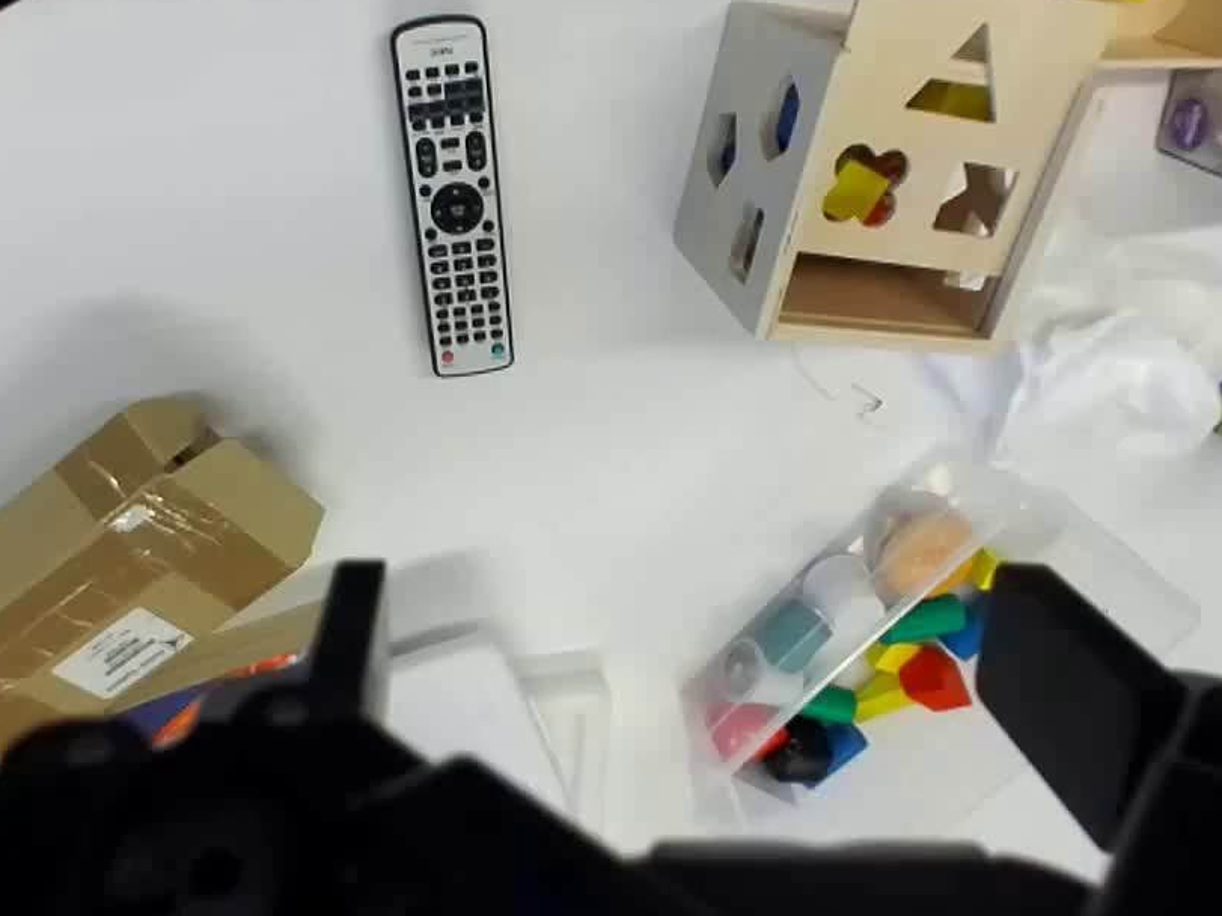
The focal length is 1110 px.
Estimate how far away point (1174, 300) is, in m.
0.73
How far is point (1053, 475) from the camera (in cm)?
80.5
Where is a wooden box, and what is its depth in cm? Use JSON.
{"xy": [823, 79], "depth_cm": 50.1}
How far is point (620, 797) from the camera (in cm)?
91.9
